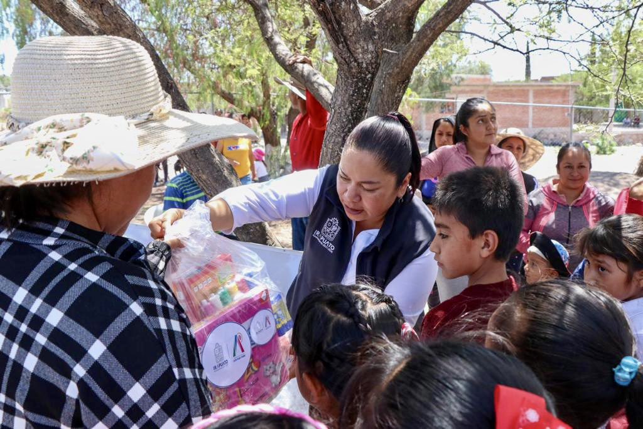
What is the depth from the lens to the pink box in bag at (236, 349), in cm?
171.1
